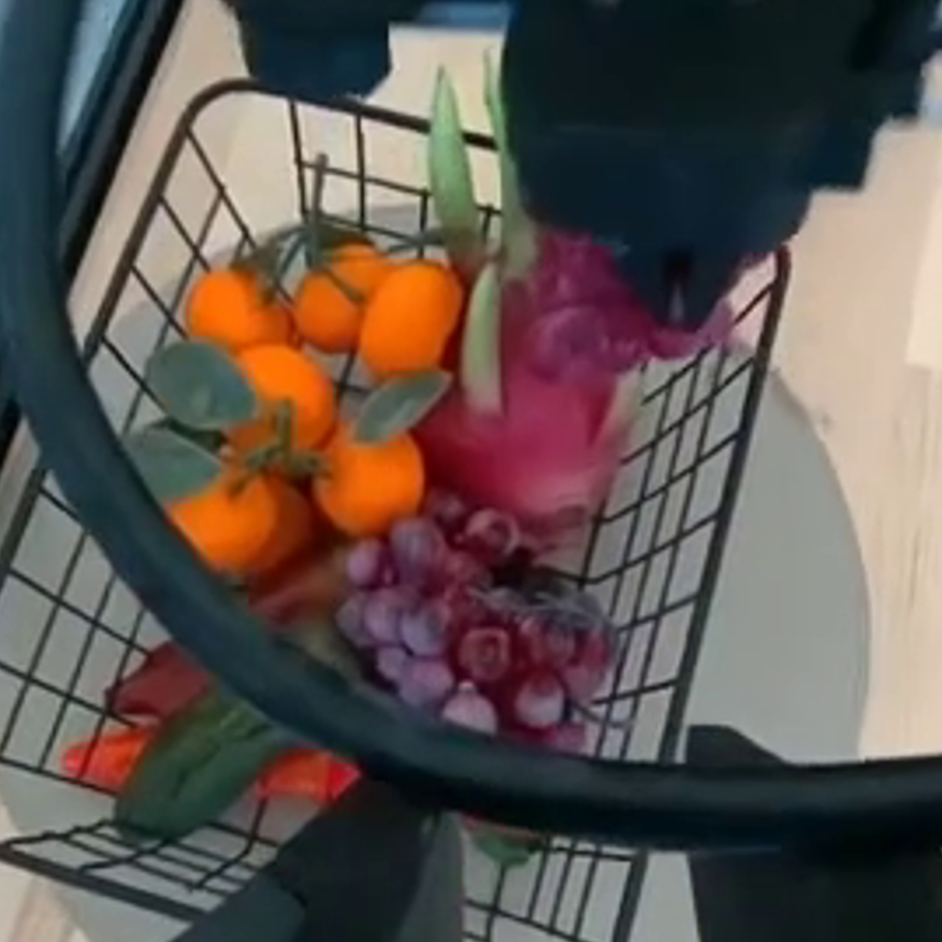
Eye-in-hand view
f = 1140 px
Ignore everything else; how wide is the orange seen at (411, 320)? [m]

Around 0.030m across.

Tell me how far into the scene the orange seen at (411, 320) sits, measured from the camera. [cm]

39.3cm or so.

